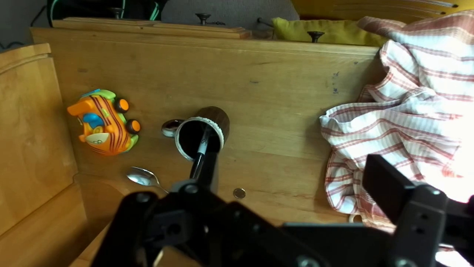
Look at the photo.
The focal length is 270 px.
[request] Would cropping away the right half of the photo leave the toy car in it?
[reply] yes
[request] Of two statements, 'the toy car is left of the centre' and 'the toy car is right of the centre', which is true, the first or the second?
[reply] the first
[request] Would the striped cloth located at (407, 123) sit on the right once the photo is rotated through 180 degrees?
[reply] no
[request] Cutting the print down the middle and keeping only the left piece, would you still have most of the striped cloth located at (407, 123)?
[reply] no
